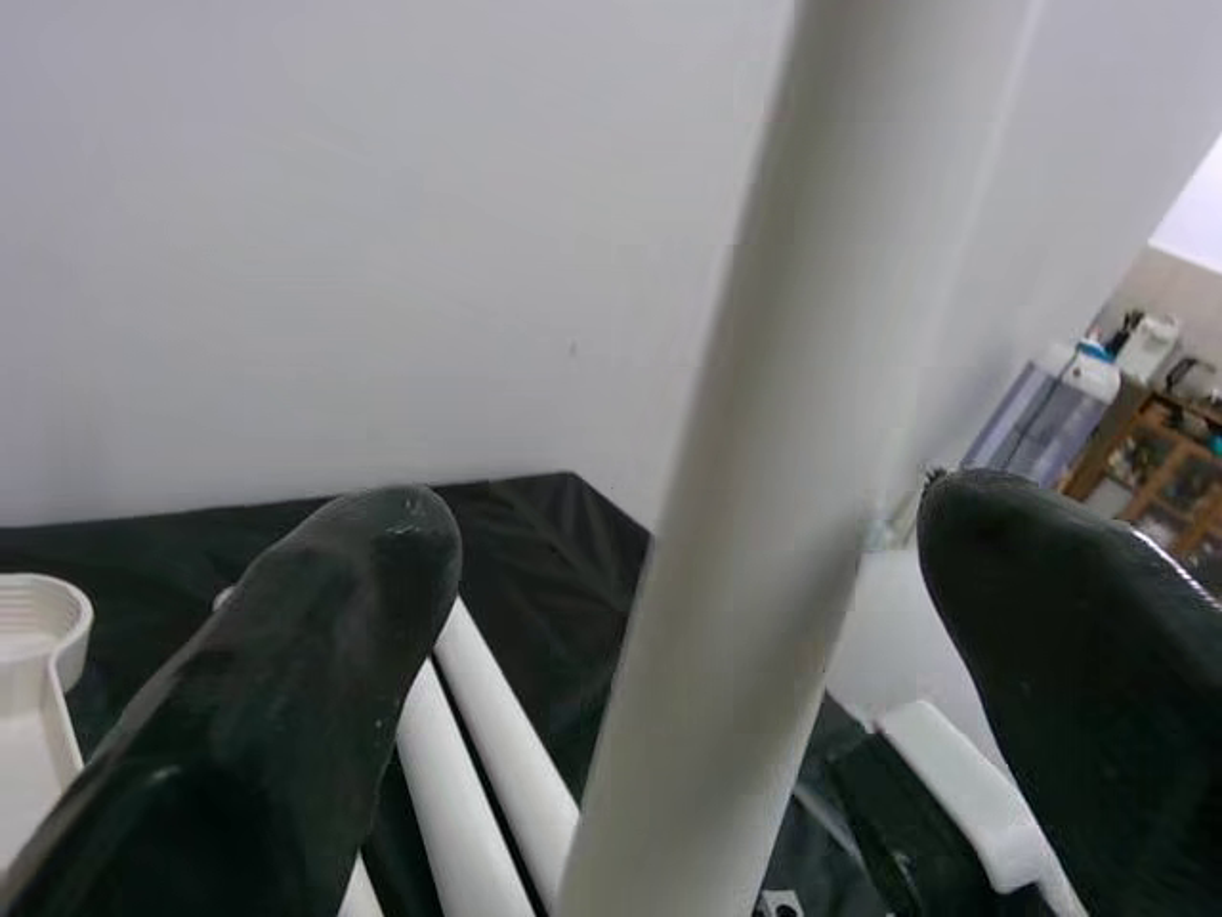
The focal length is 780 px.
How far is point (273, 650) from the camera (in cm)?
6.3
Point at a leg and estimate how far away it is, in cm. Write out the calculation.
Location: (764, 476)
Edges: (688, 425), (886, 484)
Size in pixels = √((886 - 688)² + (484 - 425)²) = 207 px
Physical size ≈ 2.4 cm
Distance from the camera = focal length · physical size / size in pixels = 780 · 2.4 / 207 = 9.0 cm
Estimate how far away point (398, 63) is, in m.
0.458
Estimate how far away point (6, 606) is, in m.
0.411
